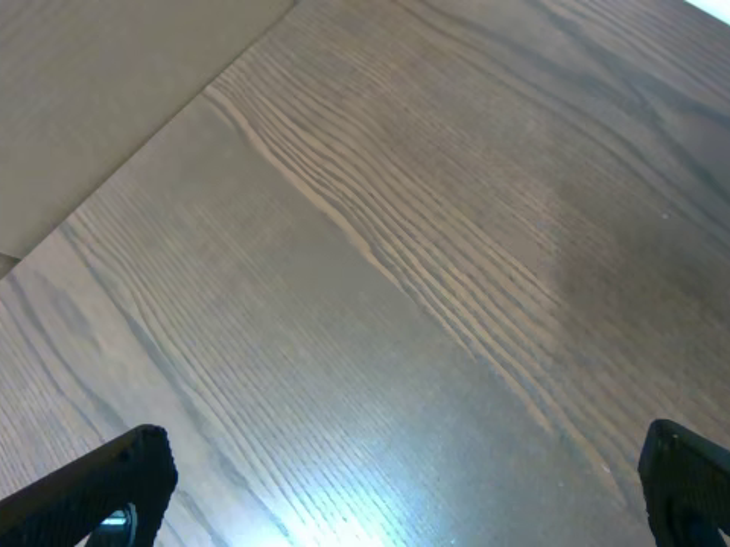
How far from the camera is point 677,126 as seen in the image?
0.383m

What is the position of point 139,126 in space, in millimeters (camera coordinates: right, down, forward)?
(-218, -143, 492)

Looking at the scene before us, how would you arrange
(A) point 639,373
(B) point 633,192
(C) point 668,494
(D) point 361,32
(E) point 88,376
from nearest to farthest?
1. (C) point 668,494
2. (A) point 639,373
3. (B) point 633,192
4. (E) point 88,376
5. (D) point 361,32

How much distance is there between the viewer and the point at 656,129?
0.387m

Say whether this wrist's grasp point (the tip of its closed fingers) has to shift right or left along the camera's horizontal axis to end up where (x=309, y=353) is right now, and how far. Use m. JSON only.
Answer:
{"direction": "left", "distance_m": 0.049}

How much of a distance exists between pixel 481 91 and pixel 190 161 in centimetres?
28.3

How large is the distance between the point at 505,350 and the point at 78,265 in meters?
0.402

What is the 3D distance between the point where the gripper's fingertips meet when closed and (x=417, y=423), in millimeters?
288

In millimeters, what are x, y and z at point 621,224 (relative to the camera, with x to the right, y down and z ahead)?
(201, -39, 373)

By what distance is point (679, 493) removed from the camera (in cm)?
8.1

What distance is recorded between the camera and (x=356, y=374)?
39.2 centimetres

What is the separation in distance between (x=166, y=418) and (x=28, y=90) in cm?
28.6

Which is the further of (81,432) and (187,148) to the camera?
(187,148)

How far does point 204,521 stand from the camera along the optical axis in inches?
15.26

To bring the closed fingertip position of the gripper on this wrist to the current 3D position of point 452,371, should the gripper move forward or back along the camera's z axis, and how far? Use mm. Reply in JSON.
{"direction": "forward", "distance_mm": 279}

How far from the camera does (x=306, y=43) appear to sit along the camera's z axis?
19.57 inches

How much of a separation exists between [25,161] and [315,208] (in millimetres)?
253

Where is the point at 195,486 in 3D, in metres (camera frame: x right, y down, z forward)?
(-0.134, 0.169, 0.397)

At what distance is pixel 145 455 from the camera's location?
90 millimetres

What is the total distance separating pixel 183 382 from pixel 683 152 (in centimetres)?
45.1

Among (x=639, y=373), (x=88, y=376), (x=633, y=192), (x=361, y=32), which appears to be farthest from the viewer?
(x=361, y=32)

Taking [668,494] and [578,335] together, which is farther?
[578,335]

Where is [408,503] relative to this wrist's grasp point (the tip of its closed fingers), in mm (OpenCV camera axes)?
(27, 133, 260)

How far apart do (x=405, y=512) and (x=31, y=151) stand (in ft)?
1.407

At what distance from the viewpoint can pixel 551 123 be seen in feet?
1.348

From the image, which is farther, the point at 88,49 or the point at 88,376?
the point at 88,376

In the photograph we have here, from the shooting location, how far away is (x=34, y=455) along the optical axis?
0.440 metres
